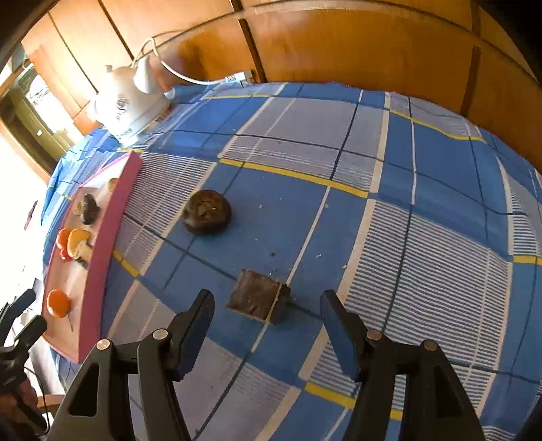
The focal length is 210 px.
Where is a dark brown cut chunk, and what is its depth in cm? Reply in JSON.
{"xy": [256, 297], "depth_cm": 11.5}
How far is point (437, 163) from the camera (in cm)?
15.6
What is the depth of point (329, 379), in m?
0.108
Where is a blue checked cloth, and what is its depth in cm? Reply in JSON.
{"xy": [440, 190], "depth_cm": 14.4}
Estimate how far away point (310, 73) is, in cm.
28.2
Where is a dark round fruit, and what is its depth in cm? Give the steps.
Position in the image: (206, 211)
Endpoints: (194, 233), (220, 193)
Span in pixels = sqrt((220 - 194)^2 + (233 - 193)^2) = 48 px
Real span ≈ 4.1 cm
Depth = focal length * real span / span in pixels = 210 * 4.1 / 48 = 17.9 cm
